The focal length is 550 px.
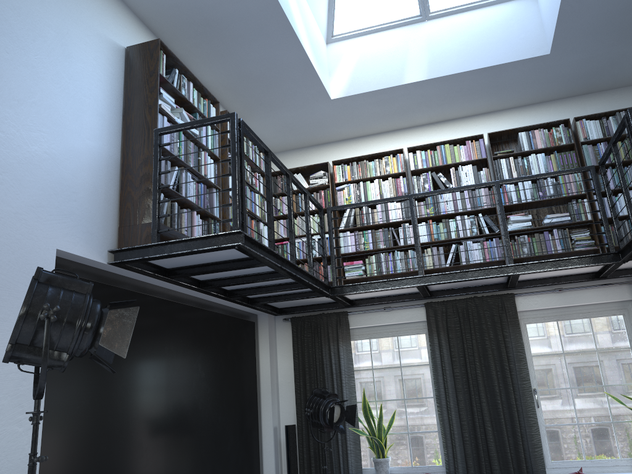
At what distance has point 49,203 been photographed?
3.15 meters

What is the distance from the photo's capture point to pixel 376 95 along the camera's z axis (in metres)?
5.89

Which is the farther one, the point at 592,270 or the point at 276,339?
the point at 276,339

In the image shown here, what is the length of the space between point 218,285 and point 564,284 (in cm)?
360

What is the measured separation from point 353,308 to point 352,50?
9.48ft

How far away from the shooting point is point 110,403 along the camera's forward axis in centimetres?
358

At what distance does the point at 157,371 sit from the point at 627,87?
18.7 ft

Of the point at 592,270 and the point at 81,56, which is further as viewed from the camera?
the point at 592,270

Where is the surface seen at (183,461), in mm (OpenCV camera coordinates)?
(-1046, 1951, 4321)

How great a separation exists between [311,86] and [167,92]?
70.1 inches

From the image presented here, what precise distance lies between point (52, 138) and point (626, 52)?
5266 millimetres

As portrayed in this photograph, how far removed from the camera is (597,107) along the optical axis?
20.1 ft

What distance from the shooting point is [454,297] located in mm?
5988

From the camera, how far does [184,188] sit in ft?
13.8

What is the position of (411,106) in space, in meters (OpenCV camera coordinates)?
(1.08, -1.23, 6.18)

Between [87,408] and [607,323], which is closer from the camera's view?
[87,408]

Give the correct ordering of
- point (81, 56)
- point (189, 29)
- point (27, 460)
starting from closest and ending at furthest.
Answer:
point (27, 460), point (81, 56), point (189, 29)

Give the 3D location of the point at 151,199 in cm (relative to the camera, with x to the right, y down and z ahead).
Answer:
(-112, -11, 373)

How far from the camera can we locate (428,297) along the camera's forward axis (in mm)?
5985

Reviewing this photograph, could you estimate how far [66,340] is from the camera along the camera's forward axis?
210cm

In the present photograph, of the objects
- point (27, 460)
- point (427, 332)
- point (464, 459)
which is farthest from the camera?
point (427, 332)

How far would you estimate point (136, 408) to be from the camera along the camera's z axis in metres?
3.84

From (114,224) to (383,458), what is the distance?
3750 millimetres
